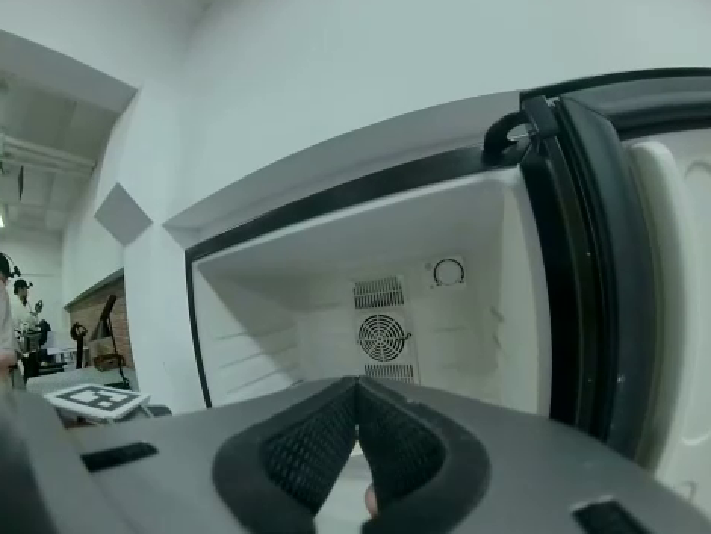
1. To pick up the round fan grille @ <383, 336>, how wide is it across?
8.0 cm
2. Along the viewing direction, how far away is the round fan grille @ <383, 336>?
36.7 cm
